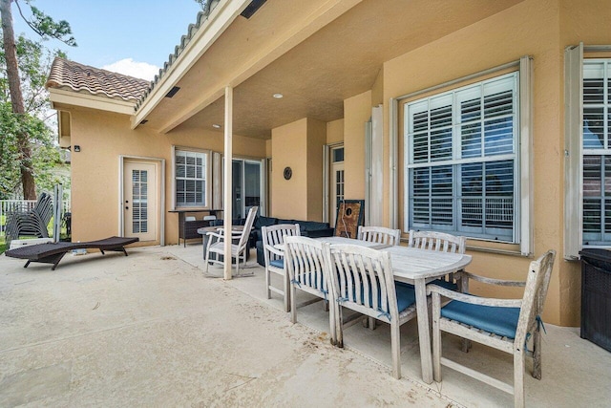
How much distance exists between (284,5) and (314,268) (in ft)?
7.70

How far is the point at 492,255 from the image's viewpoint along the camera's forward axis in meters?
2.77

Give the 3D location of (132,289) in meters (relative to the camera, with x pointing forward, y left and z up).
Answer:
(3.44, 2.19, -1.09)

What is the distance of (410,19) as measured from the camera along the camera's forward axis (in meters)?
2.77

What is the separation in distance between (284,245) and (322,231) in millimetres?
2278

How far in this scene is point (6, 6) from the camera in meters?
7.56

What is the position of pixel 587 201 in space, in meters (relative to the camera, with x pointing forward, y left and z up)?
(2.40, -2.48, 0.03)

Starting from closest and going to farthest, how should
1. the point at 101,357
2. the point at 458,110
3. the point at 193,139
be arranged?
the point at 101,357 < the point at 458,110 < the point at 193,139

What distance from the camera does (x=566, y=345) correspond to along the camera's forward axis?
2096 millimetres

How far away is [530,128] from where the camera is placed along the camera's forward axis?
2.49 metres

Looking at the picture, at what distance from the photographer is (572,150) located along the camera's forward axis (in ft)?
7.71

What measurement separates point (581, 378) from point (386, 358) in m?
1.18

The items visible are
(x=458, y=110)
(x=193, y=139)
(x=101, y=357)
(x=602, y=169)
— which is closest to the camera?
(x=101, y=357)

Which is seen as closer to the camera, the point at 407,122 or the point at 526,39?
the point at 526,39

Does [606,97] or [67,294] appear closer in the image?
[606,97]

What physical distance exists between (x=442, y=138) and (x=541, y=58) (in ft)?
3.47

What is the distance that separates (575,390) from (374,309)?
1.21m

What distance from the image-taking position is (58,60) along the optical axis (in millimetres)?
6191

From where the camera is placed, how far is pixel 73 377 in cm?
174

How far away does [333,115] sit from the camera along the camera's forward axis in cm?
603

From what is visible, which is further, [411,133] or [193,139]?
[193,139]

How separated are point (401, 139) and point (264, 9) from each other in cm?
217

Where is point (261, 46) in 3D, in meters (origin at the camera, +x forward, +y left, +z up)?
(3.09, 0.50, 1.79)
